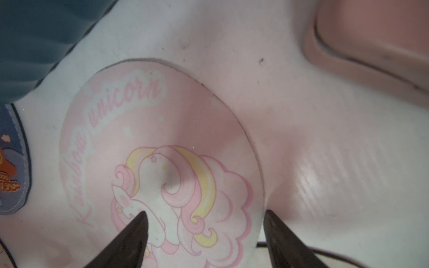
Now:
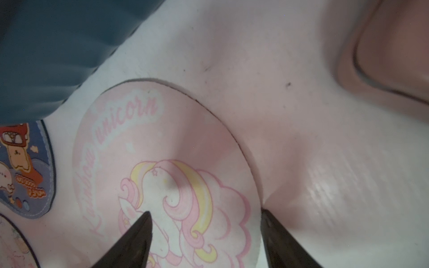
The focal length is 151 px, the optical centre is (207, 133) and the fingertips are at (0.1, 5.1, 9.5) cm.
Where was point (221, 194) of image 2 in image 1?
[225, 178]
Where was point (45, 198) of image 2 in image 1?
[20, 191]
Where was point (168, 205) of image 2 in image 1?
[167, 192]
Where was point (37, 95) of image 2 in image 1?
[6, 73]
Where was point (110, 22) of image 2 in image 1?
out of view
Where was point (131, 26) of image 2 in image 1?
[107, 0]
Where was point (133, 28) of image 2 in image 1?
[109, 3]
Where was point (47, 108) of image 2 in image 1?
[20, 89]
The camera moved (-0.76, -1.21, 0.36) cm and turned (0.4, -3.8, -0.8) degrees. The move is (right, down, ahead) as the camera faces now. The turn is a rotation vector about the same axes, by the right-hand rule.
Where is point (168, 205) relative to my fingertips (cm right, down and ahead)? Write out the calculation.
Same point in image 1: (167, 192)
Lens distortion: small, but non-square pixels can throw off triangulation
Depth by eye ≈ 11.8 cm
Right of the camera ≈ -3.0 cm
Down from the camera ≈ 5.2 cm
Offset = (right, down, depth) - fingertips = (-3.0, 5.2, 11.8) - (0.1, 5.1, 9.5) = (-3.1, 0.1, 2.3) cm
Is that point where the fingertips would close? no
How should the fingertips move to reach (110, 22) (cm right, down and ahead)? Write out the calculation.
Same point in image 1: out of view, so can't triangulate
Depth by eye ≈ 8.0 cm
Right of the camera ≈ -5.2 cm
Down from the camera ≈ -5.5 cm
Offset = (right, down, depth) - fingertips = (-5.2, -5.5, 8.0) - (0.1, 5.1, 9.5) = (-5.3, -10.6, -1.5) cm
Is that point where the fingertips would close? no
